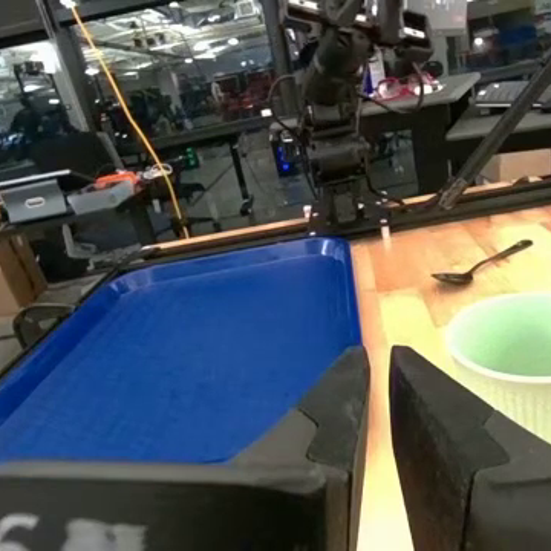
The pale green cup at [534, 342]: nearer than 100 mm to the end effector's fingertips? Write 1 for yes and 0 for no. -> 0
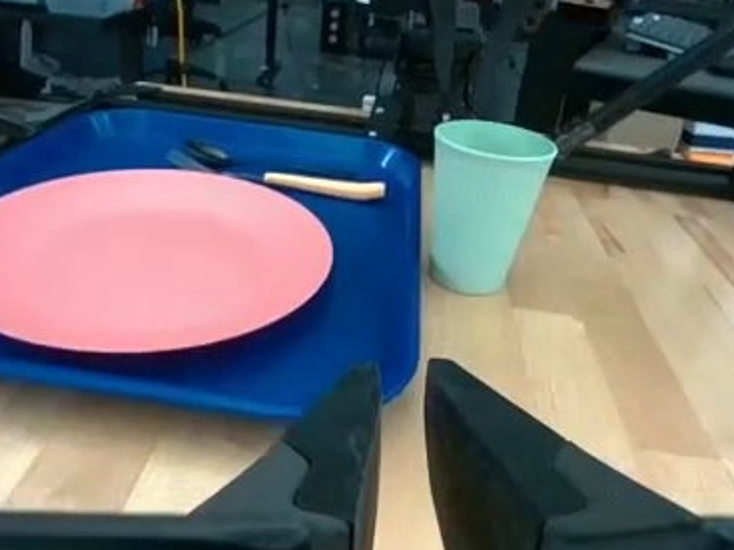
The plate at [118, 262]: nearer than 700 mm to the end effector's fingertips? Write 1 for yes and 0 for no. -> 1
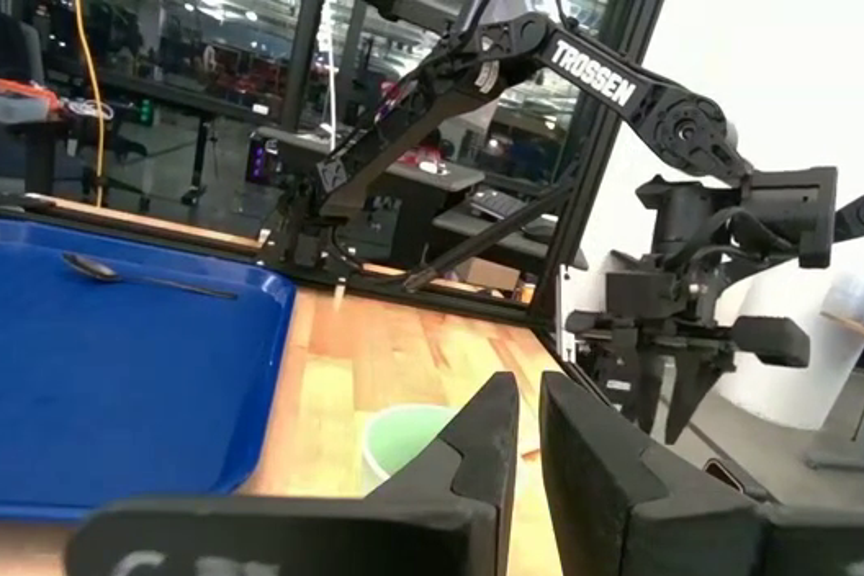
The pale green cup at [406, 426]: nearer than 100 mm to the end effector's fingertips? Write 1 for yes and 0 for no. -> 0
